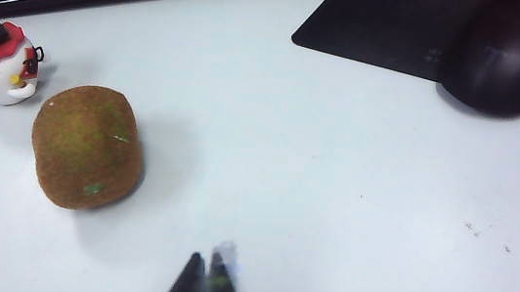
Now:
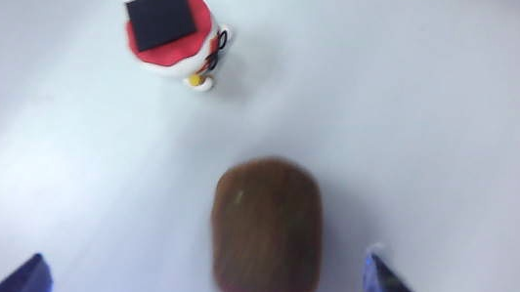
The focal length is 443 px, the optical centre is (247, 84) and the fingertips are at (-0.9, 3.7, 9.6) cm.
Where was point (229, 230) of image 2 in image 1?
[45, 124]
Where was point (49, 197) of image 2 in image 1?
out of view
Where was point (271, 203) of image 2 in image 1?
[81, 99]
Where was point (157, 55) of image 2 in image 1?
out of view
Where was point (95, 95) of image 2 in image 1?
out of view
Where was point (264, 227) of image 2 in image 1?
[75, 111]
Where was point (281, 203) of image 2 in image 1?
[89, 97]
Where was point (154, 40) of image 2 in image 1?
out of view
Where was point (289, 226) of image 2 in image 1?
[98, 107]
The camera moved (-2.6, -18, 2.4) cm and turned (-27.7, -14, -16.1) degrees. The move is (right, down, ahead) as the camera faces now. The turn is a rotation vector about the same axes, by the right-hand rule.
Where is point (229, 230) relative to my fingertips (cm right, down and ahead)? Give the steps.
Same point in image 1: (45, 124)
Lens distortion: small
Corrected for the turn = (45, 124) rotated by (27.7, 14, 16.1) degrees = (180, -139)
Parallax in y = -139 - 230 = -369 px
Pixels from centre = -139 - 84 = -223 px
Depth = (focal length × move down - pixels from centre × move ahead) / parallax = (443 × (-18) - (-223) × 2.4) / (-369) = (-7974 - (-535.2)) / (-369) = -7438.8 / (-369) = 20.2 cm
Right of the camera = (x - centre x) × depth / focal length = (229 - 247) × 20.2 / 443 = -0.8 cm
Down from the camera = (y - centre y) × depth / focal length = (230 - 84) × 20.2 / 443 = 6.7 cm
From the fingertips = (right, down, depth) - fingertips = (-0.8, 6.7, 20.2) - (-0.9, 3.7, 9.6) = (0.1, 3.0, 10.6) cm
Between the fingers? no
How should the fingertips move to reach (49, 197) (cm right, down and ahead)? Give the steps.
Same point in image 1: out of view, so can't triangulate
Estimated depth ≈ 28.0 cm
Right of the camera = (x - centre x) × depth / focal length = (49 - 247) × 28.0 / 443 = -12.5 cm
Down from the camera = (y - centre y) × depth / focal length = (197 - 84) × 28.0 / 443 = 7.1 cm
From the fingertips = (right, down, depth) - fingertips = (-12.5, 7.1, 28.0) - (-0.9, 3.7, 9.6) = (-11.6, 3.4, 18.4) cm
Between the fingers? no
